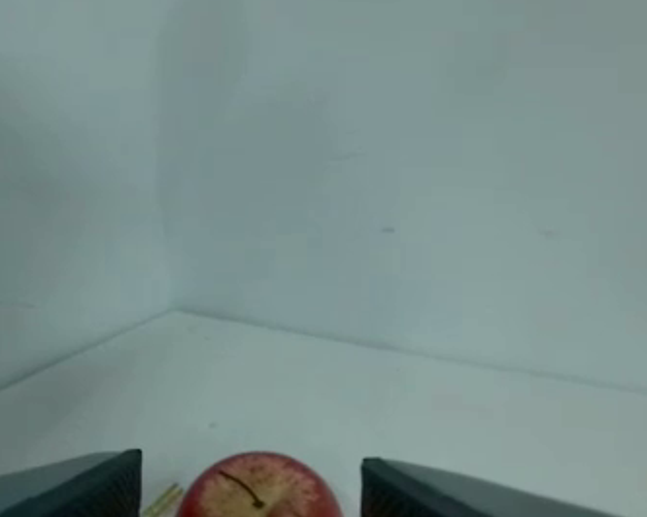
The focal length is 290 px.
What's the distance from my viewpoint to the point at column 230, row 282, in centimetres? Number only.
46.3
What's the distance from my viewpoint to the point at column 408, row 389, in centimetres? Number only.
30.0
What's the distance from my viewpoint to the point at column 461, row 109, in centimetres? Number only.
30.1
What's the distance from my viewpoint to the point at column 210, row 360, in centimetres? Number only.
34.7
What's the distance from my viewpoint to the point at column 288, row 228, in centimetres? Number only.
40.5
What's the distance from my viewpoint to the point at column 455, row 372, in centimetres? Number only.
32.9
